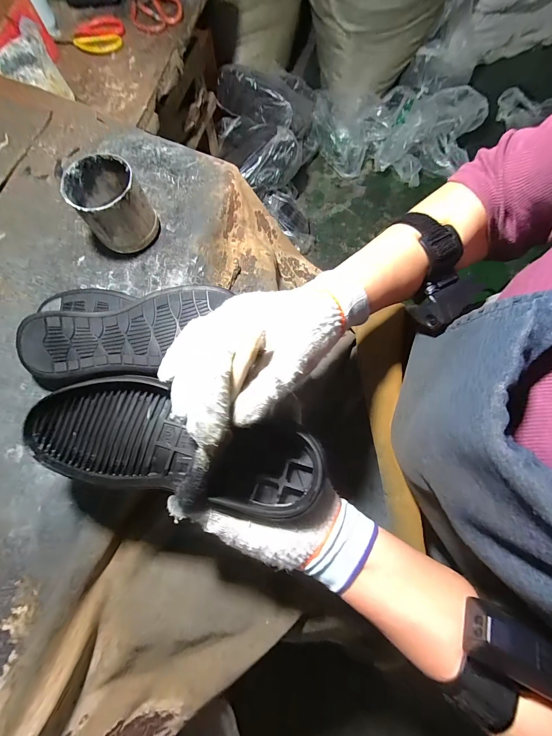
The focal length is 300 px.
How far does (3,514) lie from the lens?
1.177 ft

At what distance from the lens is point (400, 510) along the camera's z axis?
0.30 m

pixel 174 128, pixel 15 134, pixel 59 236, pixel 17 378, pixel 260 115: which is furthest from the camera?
pixel 260 115

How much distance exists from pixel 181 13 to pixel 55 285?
27.79 inches

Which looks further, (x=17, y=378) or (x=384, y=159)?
(x=384, y=159)

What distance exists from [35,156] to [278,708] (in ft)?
4.33

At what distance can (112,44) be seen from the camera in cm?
63.9

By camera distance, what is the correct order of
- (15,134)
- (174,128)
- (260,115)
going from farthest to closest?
1. (260,115)
2. (174,128)
3. (15,134)

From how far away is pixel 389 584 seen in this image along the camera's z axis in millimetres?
238

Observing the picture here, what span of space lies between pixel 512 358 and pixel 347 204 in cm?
112.5

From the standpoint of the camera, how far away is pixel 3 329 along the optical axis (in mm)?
423

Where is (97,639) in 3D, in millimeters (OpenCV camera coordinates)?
(-201, 306, 337)

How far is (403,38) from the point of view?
1013 millimetres

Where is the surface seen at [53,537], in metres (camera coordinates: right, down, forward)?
(-0.255, 0.194, 0.343)

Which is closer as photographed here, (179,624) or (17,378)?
(179,624)

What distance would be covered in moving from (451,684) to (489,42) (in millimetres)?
1928

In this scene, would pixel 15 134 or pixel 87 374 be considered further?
pixel 15 134

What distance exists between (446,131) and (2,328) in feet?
4.71

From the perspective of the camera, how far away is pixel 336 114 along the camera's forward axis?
3.594 feet

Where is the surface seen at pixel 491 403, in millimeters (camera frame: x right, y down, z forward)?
(117, 19, 162)

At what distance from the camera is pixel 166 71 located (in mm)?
628

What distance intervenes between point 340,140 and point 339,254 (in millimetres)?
417

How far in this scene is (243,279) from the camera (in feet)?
1.52
